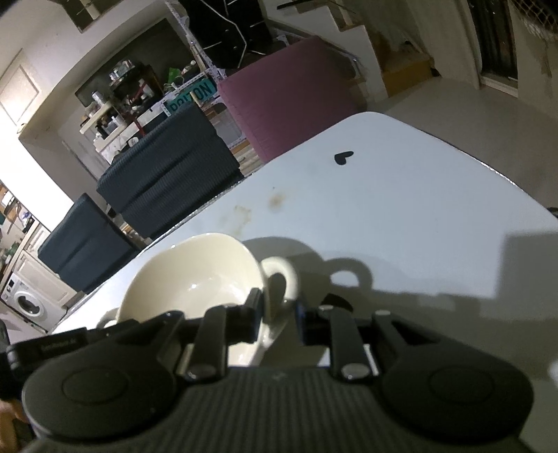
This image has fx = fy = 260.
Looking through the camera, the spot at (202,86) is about 1.49 m away.
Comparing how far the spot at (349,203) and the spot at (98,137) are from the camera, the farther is the spot at (98,137).
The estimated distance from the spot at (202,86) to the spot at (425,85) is 1.97 m.
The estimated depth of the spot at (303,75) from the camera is 1.44 m.
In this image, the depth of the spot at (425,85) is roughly 1.83 m.
